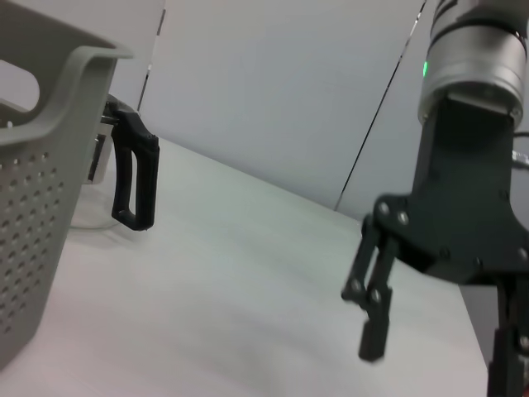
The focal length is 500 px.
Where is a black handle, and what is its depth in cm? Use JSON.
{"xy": [131, 136], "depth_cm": 44.8}
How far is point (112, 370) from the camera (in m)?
0.322
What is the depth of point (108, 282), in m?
0.412
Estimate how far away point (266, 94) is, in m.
0.833
